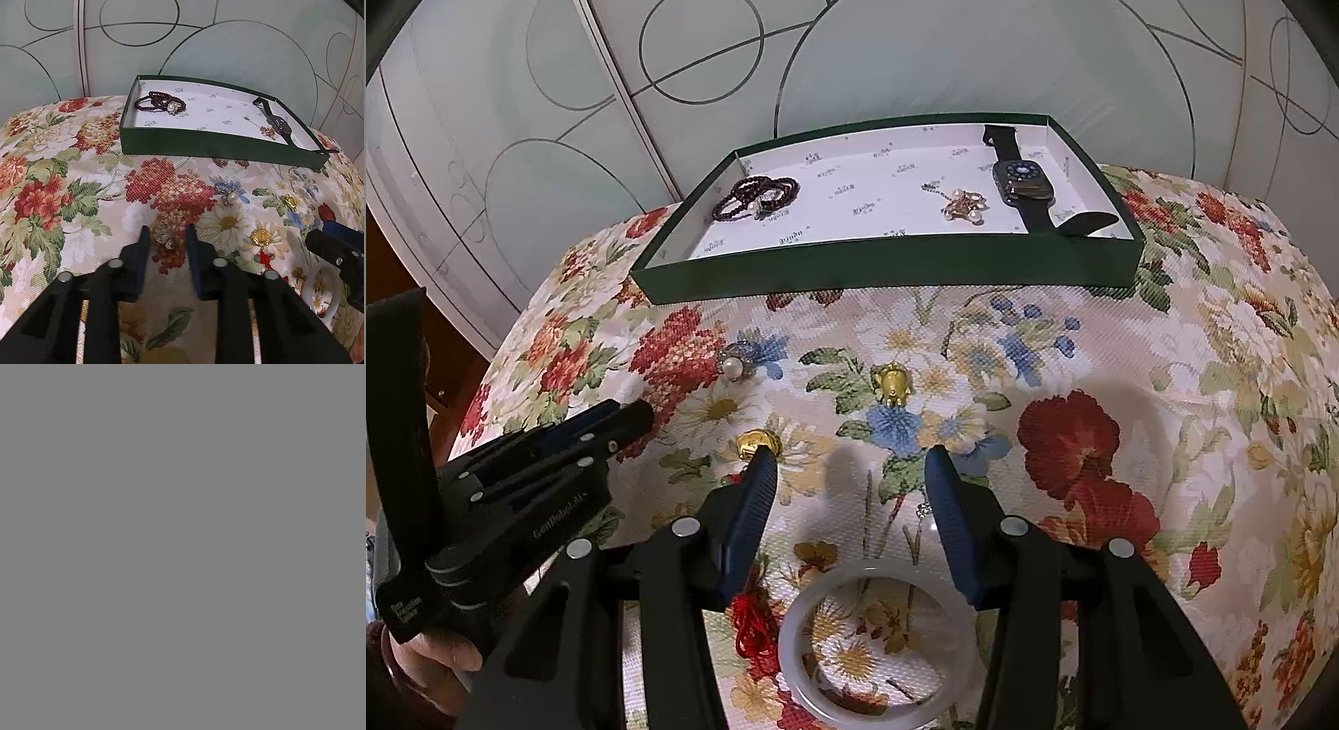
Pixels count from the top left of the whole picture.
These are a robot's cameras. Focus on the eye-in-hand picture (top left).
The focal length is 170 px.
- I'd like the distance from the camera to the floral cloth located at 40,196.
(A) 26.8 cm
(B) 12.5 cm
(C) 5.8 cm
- B
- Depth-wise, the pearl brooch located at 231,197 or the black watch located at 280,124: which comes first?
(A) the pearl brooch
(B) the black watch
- A
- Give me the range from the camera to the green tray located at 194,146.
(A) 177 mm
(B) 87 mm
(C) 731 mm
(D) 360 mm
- A
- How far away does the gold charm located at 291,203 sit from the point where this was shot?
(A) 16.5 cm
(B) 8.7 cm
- A
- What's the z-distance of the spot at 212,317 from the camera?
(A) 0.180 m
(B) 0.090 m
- B
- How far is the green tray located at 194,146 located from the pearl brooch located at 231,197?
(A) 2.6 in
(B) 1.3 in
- A
